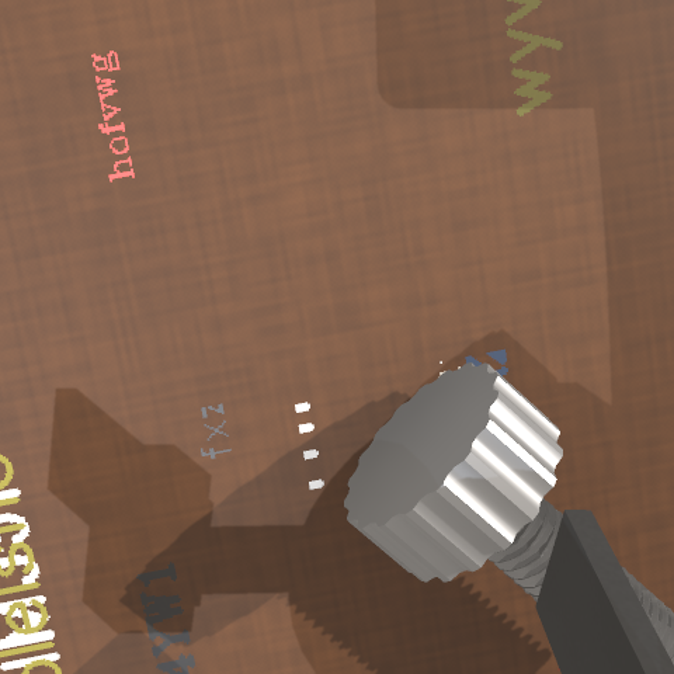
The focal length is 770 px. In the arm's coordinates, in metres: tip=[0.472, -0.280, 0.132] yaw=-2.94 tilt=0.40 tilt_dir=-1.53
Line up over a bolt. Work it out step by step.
Bolt: pixel (478, 493)
Spot straight below the gripper: (231, 466)
Error right in the image ≈ 0.038 m
Error up in the image ≈ 0.007 m, ignoring height (the point only appears below the landing spot because of the viewpoint)
Image right, in the arm's axes = (cos(yaw), sin(yaw)) = (cos(-2.94), sin(-2.94)) = (-0.980, -0.200)
Image up, in the arm's axes = (-sin(yaw), cos(yaw)) = (0.200, -0.980)
Move = error right × image right + error up × image up = 0.038 × (-0.980, -0.200) + 0.007 × (0.200, -0.980) = (-0.036, -0.014) m
Target = tip + move = (0.472, -0.280) + (-0.036, -0.014) = (0.436, -0.294) m
Distance to move = √((-0.036)² + (-0.014)²) = 0.039 m
Lined up before the move (within 0.02 m)? 0.039 ≥ 0.02, so no
